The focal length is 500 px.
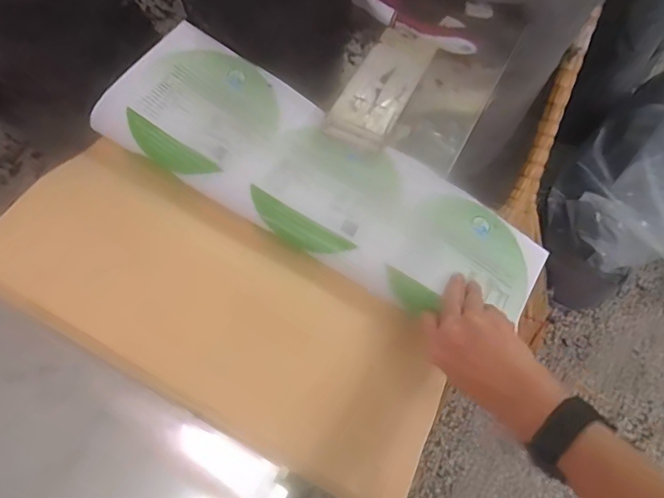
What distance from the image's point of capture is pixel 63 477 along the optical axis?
0.41m

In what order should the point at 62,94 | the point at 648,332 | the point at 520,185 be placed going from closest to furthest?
the point at 62,94
the point at 520,185
the point at 648,332

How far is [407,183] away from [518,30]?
32.3 cm

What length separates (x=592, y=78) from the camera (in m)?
1.12

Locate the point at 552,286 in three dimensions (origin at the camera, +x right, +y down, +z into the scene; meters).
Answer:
(0.490, 0.083, 1.108)

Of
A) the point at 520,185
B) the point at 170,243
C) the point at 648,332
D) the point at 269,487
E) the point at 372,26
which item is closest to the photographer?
the point at 269,487

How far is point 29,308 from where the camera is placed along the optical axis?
1.504 feet

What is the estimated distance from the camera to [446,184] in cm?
54.4

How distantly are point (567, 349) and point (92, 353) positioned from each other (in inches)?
41.54

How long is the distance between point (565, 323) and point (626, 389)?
189 mm

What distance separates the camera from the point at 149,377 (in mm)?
454

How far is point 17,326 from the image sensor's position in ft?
1.49

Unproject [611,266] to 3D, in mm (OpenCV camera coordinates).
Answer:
(561, 35, 1001)

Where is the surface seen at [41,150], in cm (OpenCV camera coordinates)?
(-31.6, -10.7, 54.2)

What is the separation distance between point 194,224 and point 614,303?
1.12 metres

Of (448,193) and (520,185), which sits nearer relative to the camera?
(448,193)

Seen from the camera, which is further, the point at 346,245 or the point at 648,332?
the point at 648,332

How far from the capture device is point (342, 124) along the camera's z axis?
538mm

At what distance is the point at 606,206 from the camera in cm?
104.8

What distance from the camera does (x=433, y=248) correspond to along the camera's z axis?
20.05 inches

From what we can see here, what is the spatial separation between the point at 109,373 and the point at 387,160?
344 mm

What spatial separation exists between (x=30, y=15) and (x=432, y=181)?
1.393 ft

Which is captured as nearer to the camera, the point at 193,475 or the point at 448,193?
the point at 193,475
